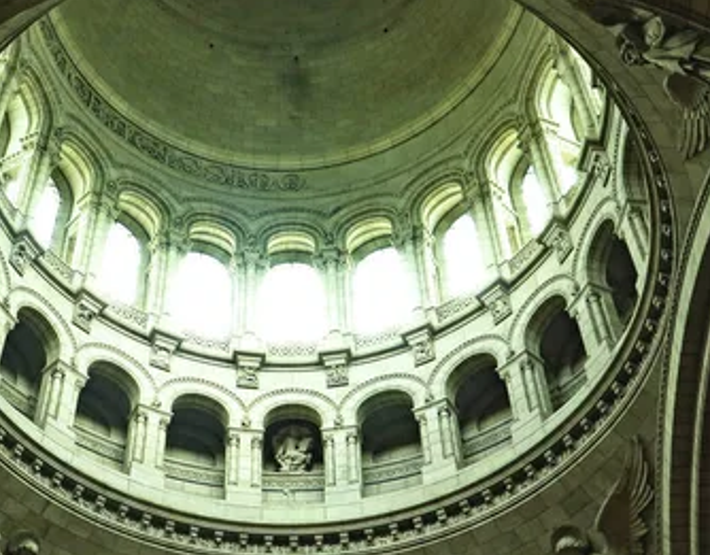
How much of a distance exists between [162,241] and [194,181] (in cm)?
184

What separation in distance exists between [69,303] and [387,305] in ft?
18.6

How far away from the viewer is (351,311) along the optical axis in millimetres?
22844

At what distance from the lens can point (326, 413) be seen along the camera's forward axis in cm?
2099

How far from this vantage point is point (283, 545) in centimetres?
1840

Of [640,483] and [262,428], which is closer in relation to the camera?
[640,483]

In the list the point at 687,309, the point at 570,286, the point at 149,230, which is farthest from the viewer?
the point at 149,230

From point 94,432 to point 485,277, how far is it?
22.5ft

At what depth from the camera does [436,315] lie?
21.7 meters

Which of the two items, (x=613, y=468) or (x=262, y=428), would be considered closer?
(x=613, y=468)

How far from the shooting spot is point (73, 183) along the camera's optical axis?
2248cm

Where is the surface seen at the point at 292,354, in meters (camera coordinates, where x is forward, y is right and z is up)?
(21.87, -1.06, -1.29)

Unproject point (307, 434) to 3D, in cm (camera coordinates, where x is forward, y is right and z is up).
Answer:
(2108, -78, -256)

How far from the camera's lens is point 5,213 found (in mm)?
19502

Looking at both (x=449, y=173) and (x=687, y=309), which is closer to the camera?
(x=687, y=309)

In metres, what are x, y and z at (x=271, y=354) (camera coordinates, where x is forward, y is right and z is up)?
(21.79, -1.42, -1.29)

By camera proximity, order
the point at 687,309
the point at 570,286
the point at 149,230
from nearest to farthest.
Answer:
the point at 687,309 < the point at 570,286 < the point at 149,230

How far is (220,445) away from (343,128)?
7606 millimetres

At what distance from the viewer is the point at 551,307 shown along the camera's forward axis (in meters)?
20.0

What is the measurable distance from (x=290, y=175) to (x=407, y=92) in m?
2.80

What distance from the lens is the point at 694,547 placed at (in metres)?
15.9

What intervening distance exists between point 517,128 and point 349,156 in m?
3.95

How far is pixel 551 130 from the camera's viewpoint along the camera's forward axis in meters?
21.5
